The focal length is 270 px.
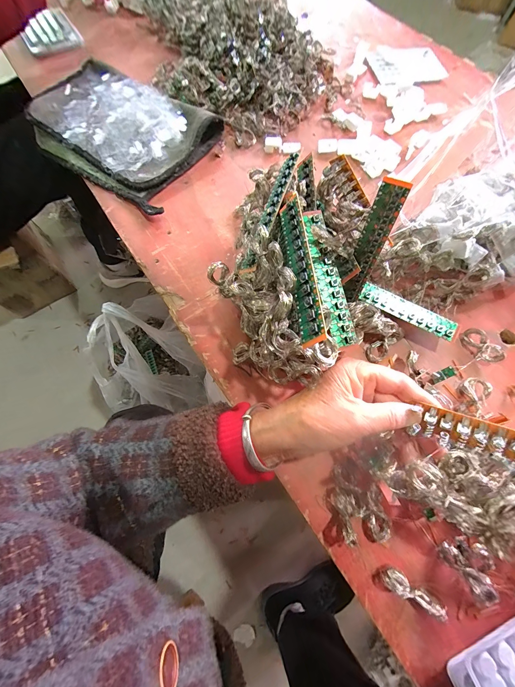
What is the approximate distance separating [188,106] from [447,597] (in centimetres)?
68.8

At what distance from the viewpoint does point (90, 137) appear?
1.366ft

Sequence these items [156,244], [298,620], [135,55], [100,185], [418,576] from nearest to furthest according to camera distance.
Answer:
[418,576] → [156,244] → [100,185] → [298,620] → [135,55]

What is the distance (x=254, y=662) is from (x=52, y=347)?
1012 millimetres

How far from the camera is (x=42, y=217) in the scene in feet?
3.801

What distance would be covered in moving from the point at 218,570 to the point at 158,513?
59.2cm

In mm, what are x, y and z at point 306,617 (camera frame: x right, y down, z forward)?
(93, 520, 514)

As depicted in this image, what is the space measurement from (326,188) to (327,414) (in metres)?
0.215

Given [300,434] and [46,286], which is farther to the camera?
[46,286]

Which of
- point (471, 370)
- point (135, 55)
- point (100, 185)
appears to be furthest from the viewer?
point (135, 55)

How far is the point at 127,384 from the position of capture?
680 millimetres

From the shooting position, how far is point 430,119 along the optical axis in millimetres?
457

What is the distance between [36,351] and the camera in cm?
90.3

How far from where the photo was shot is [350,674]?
0.341 metres

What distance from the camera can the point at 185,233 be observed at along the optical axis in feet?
1.182

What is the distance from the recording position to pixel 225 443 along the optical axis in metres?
0.224

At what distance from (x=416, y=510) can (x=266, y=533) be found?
0.568 metres

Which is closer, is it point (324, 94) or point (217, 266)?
point (217, 266)

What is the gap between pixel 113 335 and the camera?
0.733 meters

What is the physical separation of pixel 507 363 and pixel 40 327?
1.197m

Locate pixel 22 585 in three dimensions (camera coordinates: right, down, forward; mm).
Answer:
(-129, 133, 149)

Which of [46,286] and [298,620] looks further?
[46,286]

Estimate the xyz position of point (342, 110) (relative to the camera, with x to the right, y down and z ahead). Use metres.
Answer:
(0.142, -0.391, 0.455)
